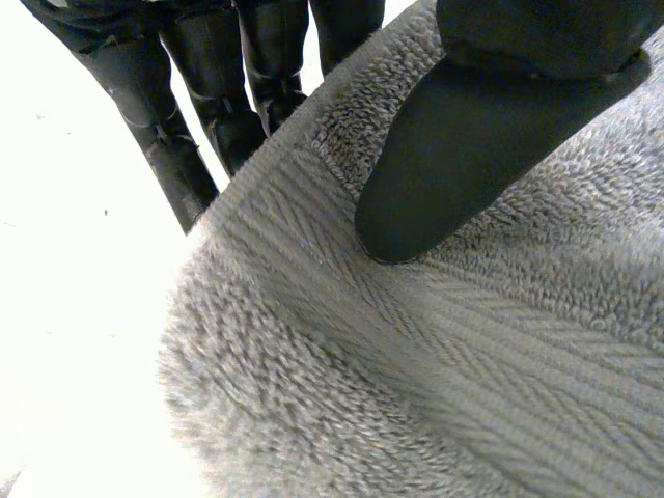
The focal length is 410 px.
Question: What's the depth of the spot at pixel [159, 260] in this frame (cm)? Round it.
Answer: 54 cm.

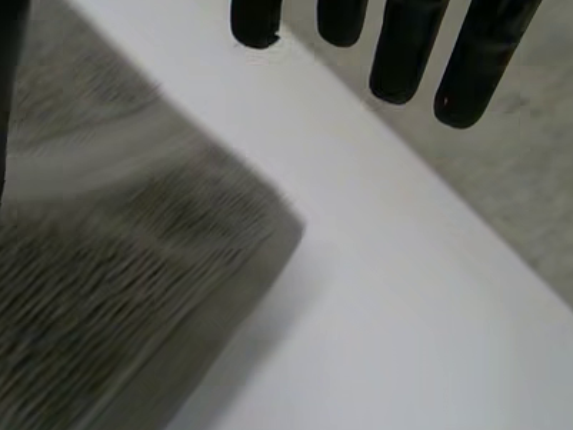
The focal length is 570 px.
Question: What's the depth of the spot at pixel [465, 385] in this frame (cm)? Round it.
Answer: 33 cm.

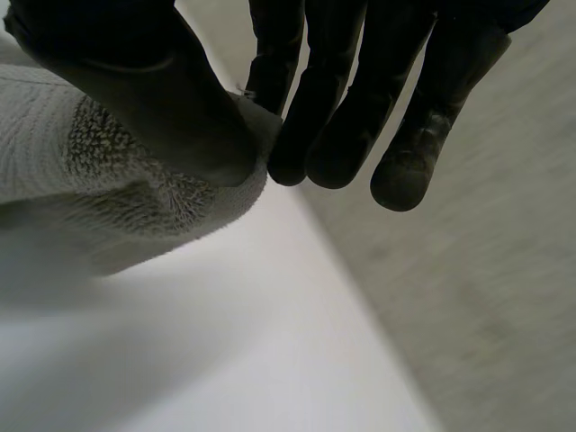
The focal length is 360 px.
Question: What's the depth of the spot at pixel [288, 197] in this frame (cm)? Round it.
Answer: 65 cm.

